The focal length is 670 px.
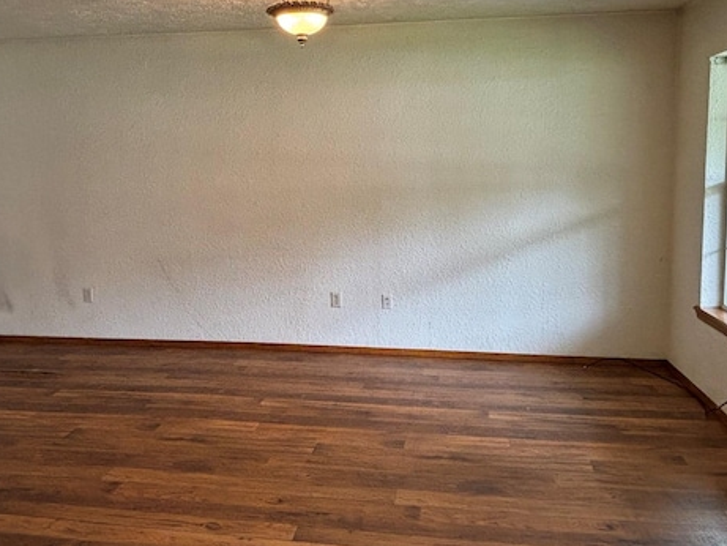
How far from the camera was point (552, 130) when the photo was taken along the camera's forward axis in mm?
4629

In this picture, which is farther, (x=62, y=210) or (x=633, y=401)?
(x=62, y=210)

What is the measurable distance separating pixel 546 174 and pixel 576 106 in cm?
49

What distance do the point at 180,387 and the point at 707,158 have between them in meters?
3.49

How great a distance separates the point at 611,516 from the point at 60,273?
14.3 feet

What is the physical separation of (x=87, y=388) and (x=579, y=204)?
3519 millimetres

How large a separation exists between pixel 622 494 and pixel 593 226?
2207 millimetres

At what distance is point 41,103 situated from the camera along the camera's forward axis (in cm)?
508

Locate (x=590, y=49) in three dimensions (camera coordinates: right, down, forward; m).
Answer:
(1.52, -1.50, 4.51)

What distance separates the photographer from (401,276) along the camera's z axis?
16.1 ft

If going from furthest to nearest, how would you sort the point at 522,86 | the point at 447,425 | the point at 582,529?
the point at 522,86 → the point at 447,425 → the point at 582,529

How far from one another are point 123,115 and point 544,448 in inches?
149

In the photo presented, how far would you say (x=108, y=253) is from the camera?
5195mm

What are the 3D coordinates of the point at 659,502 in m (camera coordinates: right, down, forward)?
(1.23, 0.95, 2.87)

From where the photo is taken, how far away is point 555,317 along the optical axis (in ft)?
15.8

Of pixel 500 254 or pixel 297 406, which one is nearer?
pixel 297 406

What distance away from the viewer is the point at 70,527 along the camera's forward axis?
2636mm

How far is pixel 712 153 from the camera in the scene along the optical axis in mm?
3922

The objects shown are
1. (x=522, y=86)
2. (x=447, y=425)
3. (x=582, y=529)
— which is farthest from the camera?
(x=522, y=86)

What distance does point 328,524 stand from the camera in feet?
8.77

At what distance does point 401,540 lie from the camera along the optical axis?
2572 mm

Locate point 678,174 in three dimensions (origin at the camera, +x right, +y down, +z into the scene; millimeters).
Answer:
(2053, -646, 4444)

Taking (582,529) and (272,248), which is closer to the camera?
(582,529)
